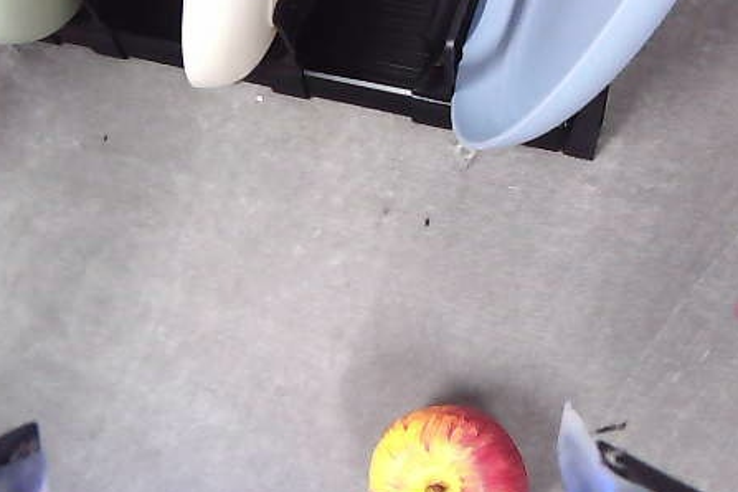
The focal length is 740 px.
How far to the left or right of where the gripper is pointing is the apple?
right by 6.1 cm
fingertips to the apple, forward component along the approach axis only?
approximately 15.9 cm
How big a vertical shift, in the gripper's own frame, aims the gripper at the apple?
down by 11.9 cm
